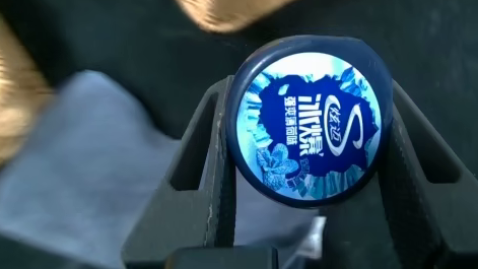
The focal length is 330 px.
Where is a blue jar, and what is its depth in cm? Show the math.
Location: (310, 107)
Edge pixels: (309, 36), (309, 206)
Apparent size = 206 - 36 = 170 px
True size ≈ 4.8 cm
Distance from the camera = focal length * true size / apparent size = 330 * 4.8 / 170 = 9.3 cm
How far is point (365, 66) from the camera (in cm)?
9.0
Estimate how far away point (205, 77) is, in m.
0.237
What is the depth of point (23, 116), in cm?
17.9
